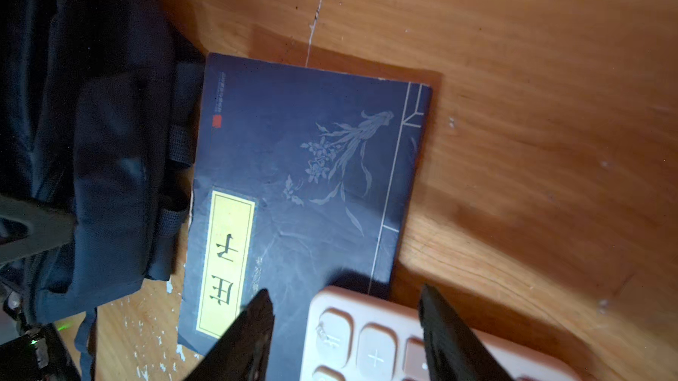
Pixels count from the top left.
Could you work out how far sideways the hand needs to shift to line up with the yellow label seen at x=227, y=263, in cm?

Just about 7.6cm to the left.

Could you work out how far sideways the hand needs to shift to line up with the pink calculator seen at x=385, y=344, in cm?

Just about 1.9cm to the right.

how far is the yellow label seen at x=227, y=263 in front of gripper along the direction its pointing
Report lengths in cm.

About 5.6cm.

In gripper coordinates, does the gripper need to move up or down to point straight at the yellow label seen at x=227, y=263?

It's down in the gripper's frame.

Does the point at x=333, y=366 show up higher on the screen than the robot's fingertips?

No.

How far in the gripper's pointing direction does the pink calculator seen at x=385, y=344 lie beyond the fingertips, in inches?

0.3in along the approach axis.

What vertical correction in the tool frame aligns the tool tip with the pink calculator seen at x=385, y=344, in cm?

Shift 4.0cm down.

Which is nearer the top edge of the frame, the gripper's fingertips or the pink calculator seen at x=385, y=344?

The gripper's fingertips are closer to the top edge than the pink calculator seen at x=385, y=344.

